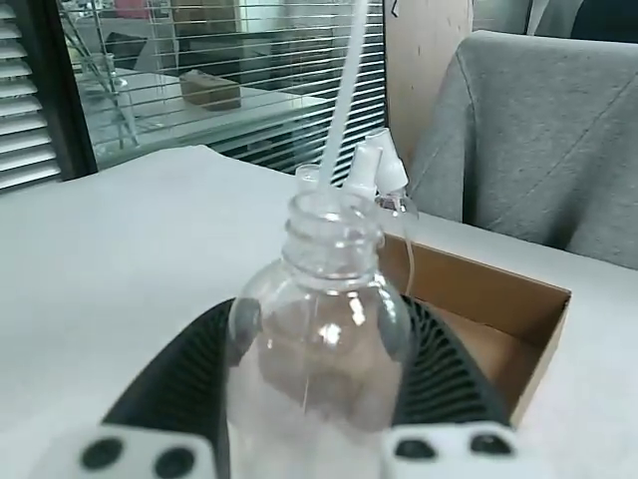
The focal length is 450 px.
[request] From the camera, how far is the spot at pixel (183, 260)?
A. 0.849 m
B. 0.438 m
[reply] B.
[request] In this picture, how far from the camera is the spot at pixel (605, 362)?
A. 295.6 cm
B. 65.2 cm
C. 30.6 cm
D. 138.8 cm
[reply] C.
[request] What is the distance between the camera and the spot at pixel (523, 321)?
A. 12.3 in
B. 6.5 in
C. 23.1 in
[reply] A.
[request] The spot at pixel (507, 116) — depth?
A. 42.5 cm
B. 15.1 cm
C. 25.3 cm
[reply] A.
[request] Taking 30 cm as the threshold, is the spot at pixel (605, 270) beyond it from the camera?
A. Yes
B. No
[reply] A.
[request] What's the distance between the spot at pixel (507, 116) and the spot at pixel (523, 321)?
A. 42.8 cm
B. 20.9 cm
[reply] B.
